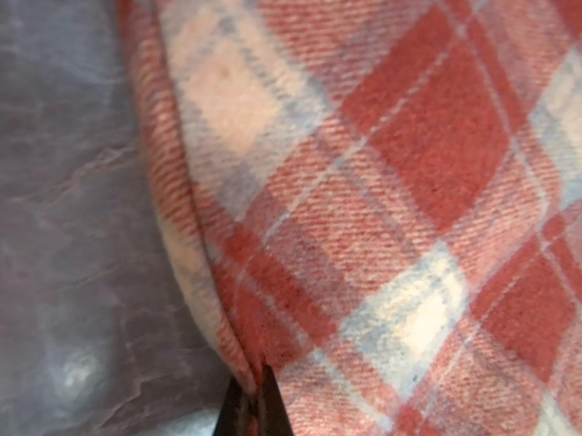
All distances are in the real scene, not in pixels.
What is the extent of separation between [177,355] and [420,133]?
0.10 metres

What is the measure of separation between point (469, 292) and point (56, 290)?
13.1 cm

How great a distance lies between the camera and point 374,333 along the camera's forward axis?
3.82 inches

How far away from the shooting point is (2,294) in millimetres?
65

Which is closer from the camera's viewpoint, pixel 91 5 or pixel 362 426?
pixel 91 5

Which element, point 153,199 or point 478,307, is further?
point 478,307

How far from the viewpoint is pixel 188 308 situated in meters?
0.09

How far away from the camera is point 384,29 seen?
0.239 feet

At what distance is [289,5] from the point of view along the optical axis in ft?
0.21

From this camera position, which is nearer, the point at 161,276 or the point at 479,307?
the point at 161,276

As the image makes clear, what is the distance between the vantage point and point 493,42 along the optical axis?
8.6 centimetres

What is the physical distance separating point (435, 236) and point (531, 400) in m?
0.08

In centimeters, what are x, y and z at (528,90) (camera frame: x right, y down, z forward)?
(6.8, -3.5, 9.3)

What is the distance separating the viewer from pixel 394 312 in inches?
3.76

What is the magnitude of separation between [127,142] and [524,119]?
11.7 cm

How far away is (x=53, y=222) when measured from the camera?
0.07m

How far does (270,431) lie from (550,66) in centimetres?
12.5

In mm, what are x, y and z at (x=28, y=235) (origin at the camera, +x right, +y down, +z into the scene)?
(-73, 4, 66)

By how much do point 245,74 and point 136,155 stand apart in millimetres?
37

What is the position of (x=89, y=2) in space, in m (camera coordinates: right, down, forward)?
(-0.053, -0.053, 0.066)

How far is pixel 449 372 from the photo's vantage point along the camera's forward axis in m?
0.11
